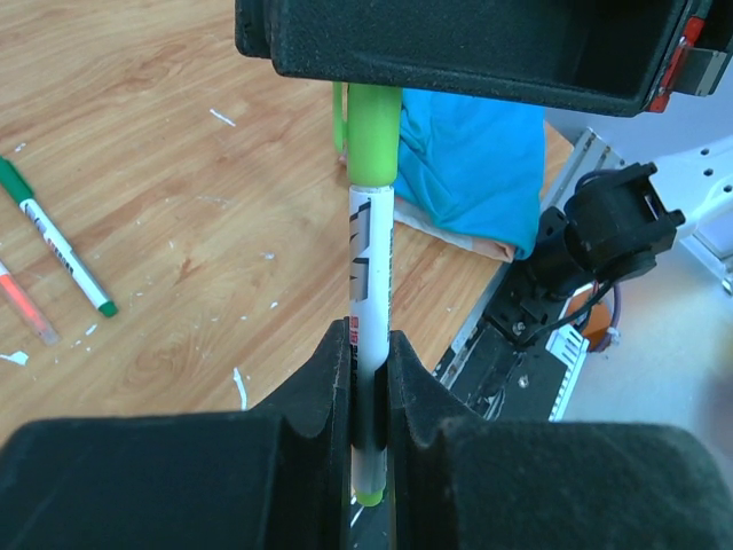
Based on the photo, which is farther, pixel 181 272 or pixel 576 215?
pixel 576 215

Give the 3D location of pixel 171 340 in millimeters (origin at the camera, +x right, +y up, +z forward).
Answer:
(-143, -43, 314)

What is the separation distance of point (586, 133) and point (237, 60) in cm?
50.8

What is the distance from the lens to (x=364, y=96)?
8.3 centimetres

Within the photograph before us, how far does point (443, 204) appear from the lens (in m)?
0.407

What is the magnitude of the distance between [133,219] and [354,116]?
1.015 ft

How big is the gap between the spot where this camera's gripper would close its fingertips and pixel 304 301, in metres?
0.225

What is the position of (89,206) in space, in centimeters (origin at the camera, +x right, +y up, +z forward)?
(-21.1, 5.4, 32.9)

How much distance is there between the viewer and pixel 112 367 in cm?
29.2

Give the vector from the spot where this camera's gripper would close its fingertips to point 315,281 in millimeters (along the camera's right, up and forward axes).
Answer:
(-48, 17, 230)

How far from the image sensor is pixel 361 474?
0.382 ft

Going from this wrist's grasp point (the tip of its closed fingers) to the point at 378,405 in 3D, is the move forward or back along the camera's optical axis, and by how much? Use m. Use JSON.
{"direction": "back", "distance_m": 0.036}

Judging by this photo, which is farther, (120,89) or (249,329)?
(120,89)

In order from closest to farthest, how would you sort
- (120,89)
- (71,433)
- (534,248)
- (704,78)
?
1. (71,433)
2. (704,78)
3. (120,89)
4. (534,248)

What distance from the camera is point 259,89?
44.0cm

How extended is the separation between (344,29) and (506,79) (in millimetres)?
32

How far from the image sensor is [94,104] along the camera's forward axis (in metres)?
0.363

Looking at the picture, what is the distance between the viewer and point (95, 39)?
1.277ft

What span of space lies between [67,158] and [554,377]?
46.3 cm

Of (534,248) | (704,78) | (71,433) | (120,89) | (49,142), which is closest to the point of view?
(71,433)

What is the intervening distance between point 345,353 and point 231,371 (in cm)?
23.2

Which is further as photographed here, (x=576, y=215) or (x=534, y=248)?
(x=534, y=248)

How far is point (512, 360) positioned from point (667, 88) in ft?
1.165

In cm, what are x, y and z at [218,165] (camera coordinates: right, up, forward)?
(-13.5, 9.9, 38.7)

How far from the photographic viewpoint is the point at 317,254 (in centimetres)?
39.0

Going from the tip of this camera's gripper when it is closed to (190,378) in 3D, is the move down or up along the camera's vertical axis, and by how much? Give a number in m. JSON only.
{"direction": "down", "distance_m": 0.050}

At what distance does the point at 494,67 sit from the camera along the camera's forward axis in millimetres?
84
